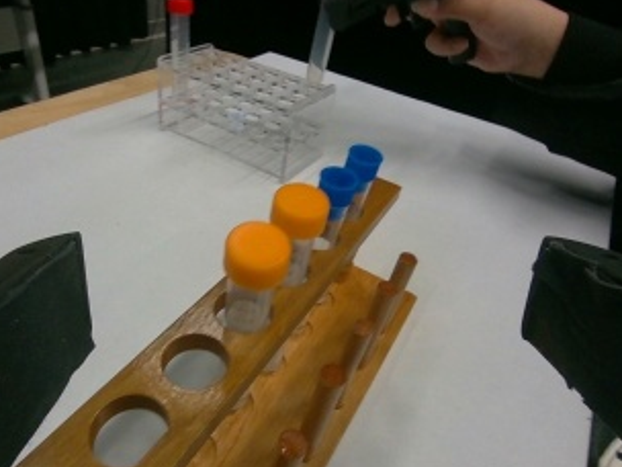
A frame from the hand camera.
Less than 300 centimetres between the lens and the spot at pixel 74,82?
Yes

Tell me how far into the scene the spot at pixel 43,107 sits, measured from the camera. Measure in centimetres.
48.9 centimetres

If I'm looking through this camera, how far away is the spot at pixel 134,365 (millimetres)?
139 millimetres

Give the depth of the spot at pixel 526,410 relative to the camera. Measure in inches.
10.3 inches

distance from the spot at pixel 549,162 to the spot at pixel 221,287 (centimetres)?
49.0 centimetres

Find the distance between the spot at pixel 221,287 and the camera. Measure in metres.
0.175 metres

